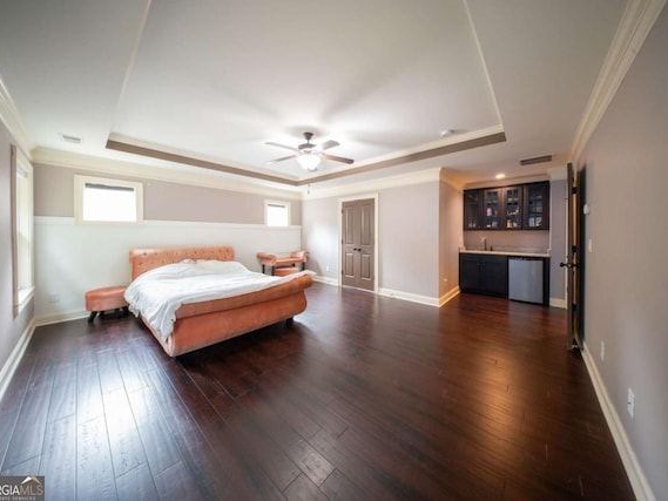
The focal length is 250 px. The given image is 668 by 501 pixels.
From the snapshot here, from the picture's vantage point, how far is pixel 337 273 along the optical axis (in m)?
6.27

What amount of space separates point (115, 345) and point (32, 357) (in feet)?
2.10

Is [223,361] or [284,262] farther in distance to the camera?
[284,262]

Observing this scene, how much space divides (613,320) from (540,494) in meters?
1.28

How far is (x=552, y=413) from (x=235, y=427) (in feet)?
7.22

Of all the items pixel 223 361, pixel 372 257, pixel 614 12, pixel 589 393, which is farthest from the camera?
pixel 372 257

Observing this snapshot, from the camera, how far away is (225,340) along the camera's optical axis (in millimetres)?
3103

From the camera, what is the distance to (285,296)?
3.39 meters

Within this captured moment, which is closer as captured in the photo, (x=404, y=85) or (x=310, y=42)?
(x=310, y=42)

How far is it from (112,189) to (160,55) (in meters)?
3.30

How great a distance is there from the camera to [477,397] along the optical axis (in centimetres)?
192

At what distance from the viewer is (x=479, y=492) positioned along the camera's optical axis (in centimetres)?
121

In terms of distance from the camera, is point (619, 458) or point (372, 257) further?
point (372, 257)

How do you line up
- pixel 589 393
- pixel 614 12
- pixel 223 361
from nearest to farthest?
1. pixel 614 12
2. pixel 589 393
3. pixel 223 361

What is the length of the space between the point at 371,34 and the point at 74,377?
3.71 m

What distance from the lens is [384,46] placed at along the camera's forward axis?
1.77 m

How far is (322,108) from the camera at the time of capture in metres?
2.64

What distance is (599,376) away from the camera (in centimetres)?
193

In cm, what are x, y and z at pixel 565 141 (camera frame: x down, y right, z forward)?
(-132, 282, 294)

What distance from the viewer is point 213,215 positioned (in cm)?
534

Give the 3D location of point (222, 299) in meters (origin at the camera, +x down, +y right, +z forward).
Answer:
(0.52, -1.17, 2.75)

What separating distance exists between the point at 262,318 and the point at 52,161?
147 inches

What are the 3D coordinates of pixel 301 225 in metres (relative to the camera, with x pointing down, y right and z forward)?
(-0.68, -0.88, 7.07)
